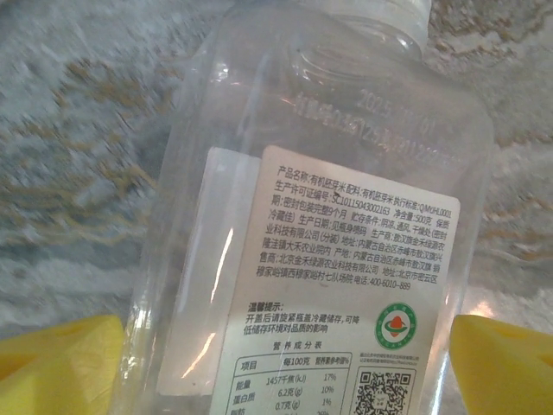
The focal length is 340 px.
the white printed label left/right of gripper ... right
